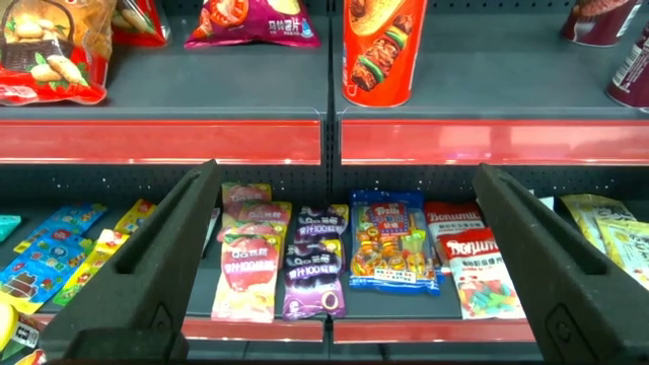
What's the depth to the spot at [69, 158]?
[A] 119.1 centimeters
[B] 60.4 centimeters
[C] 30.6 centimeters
C
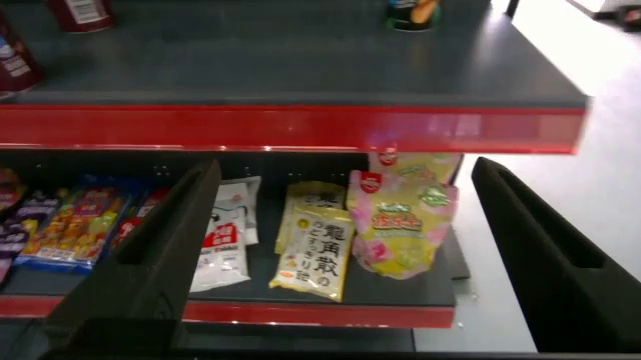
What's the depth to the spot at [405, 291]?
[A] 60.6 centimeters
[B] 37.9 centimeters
A
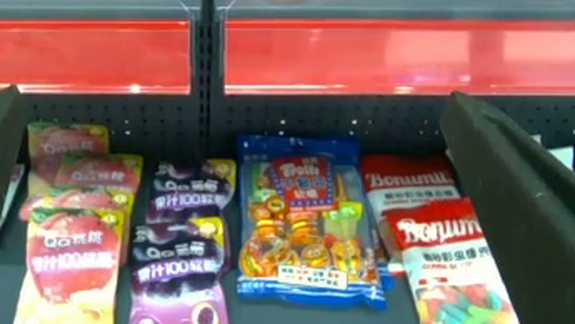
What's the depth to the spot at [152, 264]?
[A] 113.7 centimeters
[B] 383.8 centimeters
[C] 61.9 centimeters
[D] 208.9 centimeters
C
